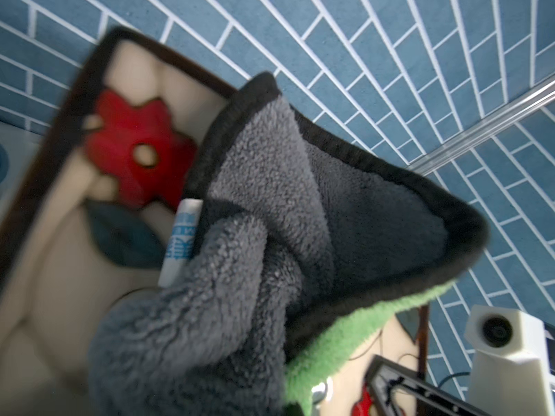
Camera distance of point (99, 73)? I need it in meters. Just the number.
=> 0.091
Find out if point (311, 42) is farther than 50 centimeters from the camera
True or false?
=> False
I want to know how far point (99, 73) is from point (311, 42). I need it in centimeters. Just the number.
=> 33.1
